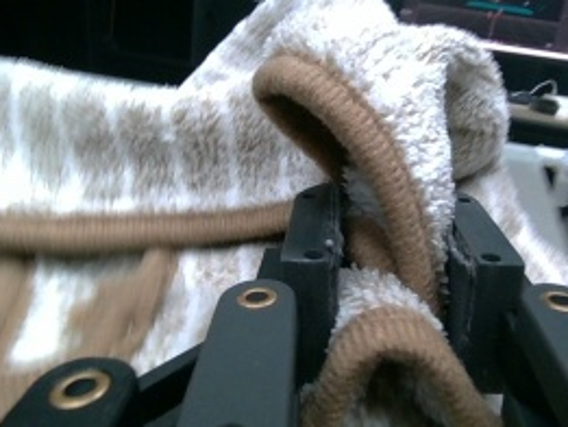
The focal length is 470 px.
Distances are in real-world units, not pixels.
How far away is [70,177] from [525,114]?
122.7cm

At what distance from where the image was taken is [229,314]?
0.069 meters

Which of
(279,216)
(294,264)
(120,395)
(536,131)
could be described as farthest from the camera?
(536,131)

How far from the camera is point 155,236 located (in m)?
0.154

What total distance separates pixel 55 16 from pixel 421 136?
4.988 ft

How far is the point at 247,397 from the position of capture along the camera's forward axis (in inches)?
2.17

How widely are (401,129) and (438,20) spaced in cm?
153.3

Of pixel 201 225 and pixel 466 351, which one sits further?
pixel 201 225

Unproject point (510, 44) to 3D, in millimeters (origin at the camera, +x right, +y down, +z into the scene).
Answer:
(704, -526, 1388)

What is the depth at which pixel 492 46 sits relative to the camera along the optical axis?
140.5 centimetres

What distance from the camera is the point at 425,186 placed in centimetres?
8.5

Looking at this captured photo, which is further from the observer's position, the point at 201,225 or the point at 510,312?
the point at 201,225

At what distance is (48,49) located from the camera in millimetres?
1387

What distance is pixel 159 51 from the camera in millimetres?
1432

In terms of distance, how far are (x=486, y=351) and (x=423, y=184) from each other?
0.032 metres

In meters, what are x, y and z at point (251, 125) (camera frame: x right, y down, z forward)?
(-0.010, -0.028, 0.152)

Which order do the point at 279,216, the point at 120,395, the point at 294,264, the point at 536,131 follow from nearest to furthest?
the point at 120,395 < the point at 294,264 < the point at 279,216 < the point at 536,131

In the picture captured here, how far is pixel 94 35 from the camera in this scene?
142.0cm

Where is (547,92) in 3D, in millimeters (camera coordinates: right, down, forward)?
(844, -389, 1418)

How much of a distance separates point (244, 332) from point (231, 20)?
157.0 cm

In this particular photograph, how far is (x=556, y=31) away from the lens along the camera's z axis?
1.333m

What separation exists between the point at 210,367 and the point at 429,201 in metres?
0.049
